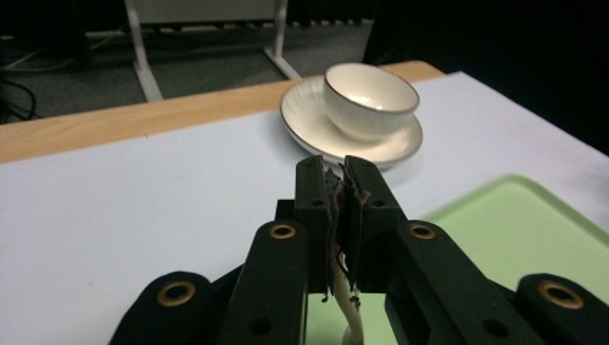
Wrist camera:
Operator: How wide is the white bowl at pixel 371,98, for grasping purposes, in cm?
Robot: 11.1 cm
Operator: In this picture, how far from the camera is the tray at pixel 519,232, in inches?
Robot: 13.3 in
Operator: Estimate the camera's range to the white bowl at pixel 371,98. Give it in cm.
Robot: 41.4 cm
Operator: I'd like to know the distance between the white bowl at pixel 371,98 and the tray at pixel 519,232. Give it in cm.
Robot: 23.2 cm
